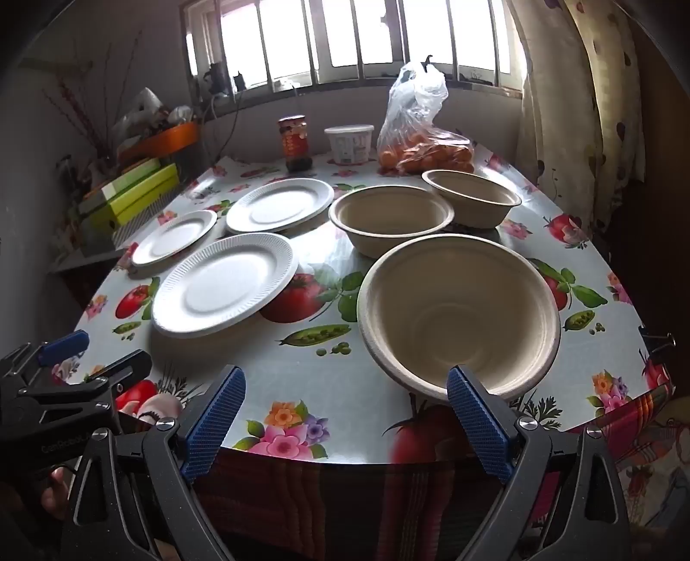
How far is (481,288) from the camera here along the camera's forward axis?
0.19 metres

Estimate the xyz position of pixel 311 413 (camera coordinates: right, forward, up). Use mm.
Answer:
(-22, 159, -78)

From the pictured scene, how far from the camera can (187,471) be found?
53mm

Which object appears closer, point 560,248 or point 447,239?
point 447,239

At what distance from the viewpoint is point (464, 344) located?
0.18m

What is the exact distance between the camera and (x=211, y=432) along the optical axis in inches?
2.94

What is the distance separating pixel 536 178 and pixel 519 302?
70.6 centimetres

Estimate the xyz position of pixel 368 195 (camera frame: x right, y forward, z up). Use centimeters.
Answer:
(3.0, 31.2, 12.1)

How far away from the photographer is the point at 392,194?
311mm

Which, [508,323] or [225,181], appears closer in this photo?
[508,323]

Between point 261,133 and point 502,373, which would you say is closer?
point 502,373

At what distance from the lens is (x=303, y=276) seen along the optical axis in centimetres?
26.7

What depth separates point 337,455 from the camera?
133 millimetres

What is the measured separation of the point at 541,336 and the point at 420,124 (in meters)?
0.50

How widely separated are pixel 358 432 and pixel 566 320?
20.7cm

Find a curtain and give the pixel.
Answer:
(582, 107)

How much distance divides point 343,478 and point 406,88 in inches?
22.70

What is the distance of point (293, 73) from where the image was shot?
23.72 inches
